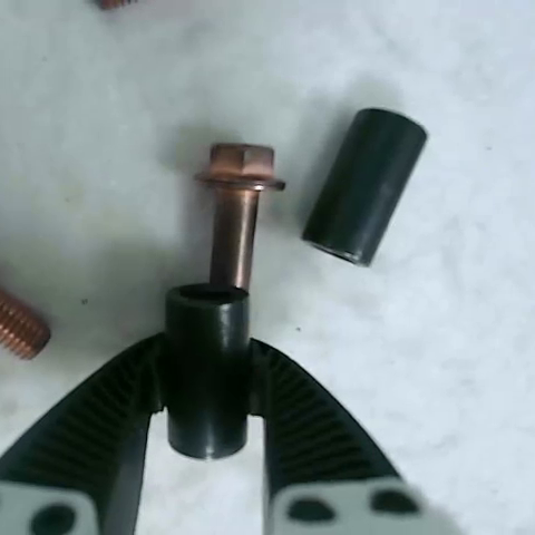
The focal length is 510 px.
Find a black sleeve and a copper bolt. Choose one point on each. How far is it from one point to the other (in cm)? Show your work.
Black sleeve: pixel (207, 323), depth ≈ 10.7 cm
Copper bolt: pixel (237, 213), depth ≈ 12.0 cm
Difference across the image ≈ 2.6 cm
Depth difference = 12.0 - 10.7 = 1.3 cm
Straight-line distance = √(difference across the image² + depth difference²) = √(2.6² + 1.3²) = 2.9 cm
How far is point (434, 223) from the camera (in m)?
0.140
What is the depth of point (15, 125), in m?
0.108
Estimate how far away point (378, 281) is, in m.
0.139
